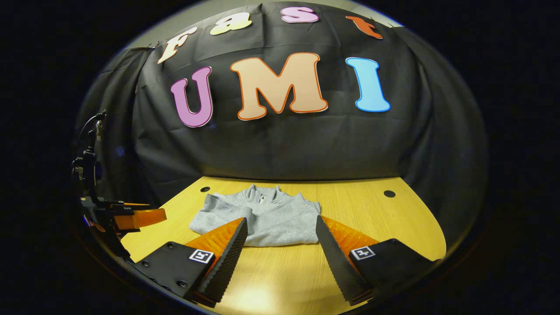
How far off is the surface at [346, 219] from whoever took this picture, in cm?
35.4 centimetres.
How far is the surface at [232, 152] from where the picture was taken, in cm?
61.5 centimetres.
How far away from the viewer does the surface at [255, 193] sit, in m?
0.550 metres.
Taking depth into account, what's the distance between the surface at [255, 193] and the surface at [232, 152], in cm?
23.2 centimetres.
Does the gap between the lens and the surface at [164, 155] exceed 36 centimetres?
Yes.
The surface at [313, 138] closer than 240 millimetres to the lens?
No.
